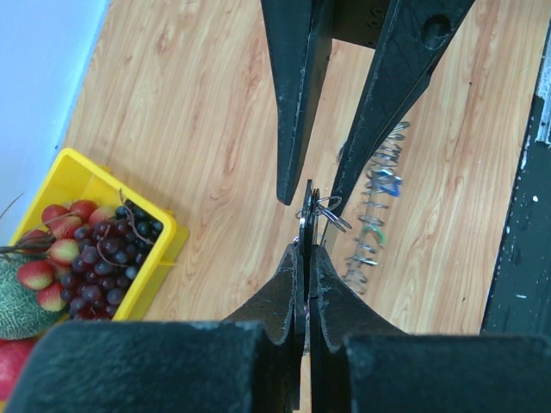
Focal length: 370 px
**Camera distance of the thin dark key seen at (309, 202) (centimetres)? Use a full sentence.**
In this image, the depth of the thin dark key seen at (309, 202) is roughly 13.5 centimetres.

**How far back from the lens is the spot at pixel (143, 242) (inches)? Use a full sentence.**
From where the picture was taken, the spot at pixel (143, 242) is about 20.4 inches away.

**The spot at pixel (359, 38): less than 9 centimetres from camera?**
No

